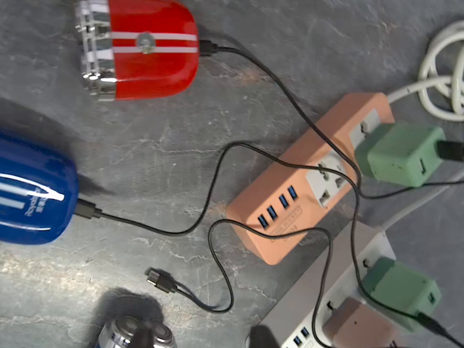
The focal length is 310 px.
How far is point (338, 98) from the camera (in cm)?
27.1
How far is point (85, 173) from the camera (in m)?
0.202
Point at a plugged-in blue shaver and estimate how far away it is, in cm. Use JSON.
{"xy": [2, 188], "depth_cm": 15.5}
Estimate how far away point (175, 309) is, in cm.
24.5
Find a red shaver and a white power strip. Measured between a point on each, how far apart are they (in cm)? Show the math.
Red shaver: pixel (135, 28), depth: about 16.7 cm
White power strip: pixel (290, 317), depth: about 26.9 cm
Offset across the image: about 22.6 cm
Depth offset = 26.9 - 16.7 = 10.2 cm
Straight-line distance = sqrt(offset across the image^2 + depth offset^2) = sqrt(22.6^2 + 10.2^2) = 24.8 cm
